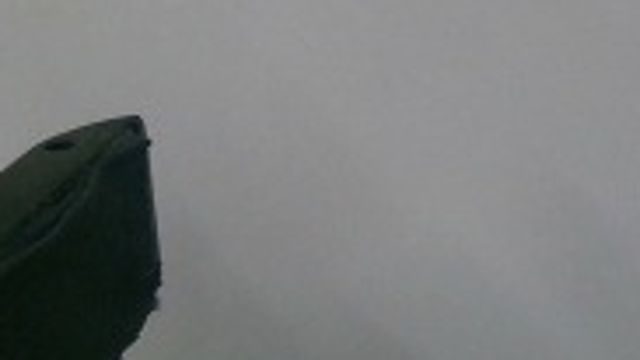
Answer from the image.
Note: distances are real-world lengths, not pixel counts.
Could you work out the distance between the point at (225, 78) and the point at (169, 29)? -> 0.7 inches
Tell me if the point at (187, 340) is farther away than the point at (501, 242). Yes or no? -> no
What's the range from the camera to the point at (477, 155)? -> 6.2 inches
Verify: the point at (169, 29) has smaller depth from the camera than the point at (131, 211). Yes or no? -> no
how far between the point at (194, 166) and the point at (501, 242) -> 2.4 inches
Estimate how far from the lens the point at (194, 166) is. -> 5.7 inches
